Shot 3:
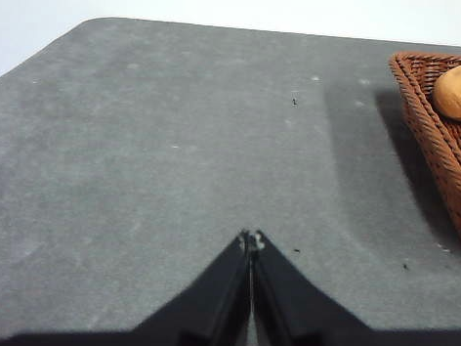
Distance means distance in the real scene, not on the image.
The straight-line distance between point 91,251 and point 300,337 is twenty-four centimetres.
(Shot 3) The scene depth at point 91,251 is twenty-nine centimetres.
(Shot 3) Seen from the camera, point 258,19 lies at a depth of seventy-one centimetres.
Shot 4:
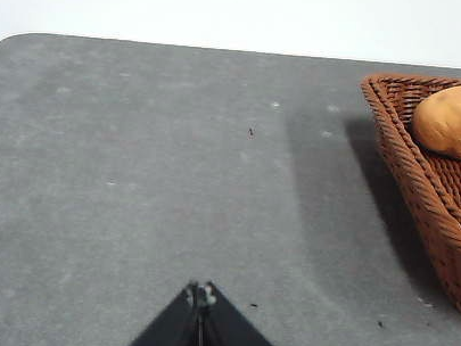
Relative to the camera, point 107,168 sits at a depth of forty-one centimetres.
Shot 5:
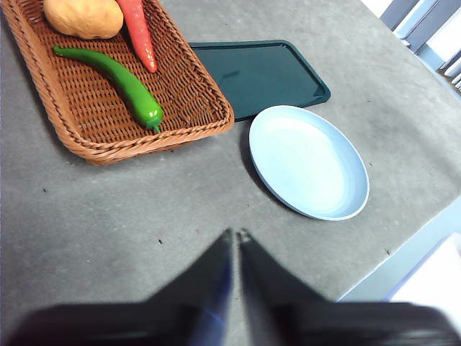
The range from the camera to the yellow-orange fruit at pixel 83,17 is forty centimetres.
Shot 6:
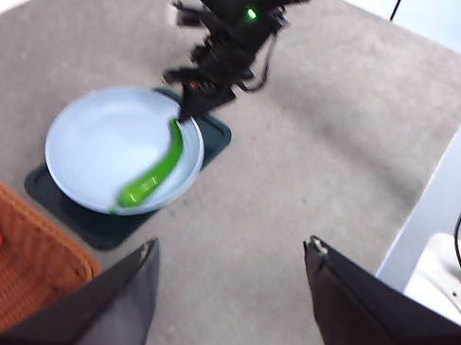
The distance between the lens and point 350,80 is seventy-seven centimetres.
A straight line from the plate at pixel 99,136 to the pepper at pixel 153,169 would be eleven centimetres long.
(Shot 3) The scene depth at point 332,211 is thirty-four centimetres.
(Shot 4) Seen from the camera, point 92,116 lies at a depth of fifty centimetres.
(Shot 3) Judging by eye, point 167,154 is thirty-nine centimetres from the camera.
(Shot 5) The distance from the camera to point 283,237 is forty-one centimetres.
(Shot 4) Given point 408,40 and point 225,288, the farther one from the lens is point 408,40.
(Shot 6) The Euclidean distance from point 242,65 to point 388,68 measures forty-two centimetres.
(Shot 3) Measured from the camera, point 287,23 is seventy-one centimetres away.
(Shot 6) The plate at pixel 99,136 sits sixty-three centimetres from the camera.
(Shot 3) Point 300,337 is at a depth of seven centimetres.
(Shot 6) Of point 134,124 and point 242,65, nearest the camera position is point 242,65.
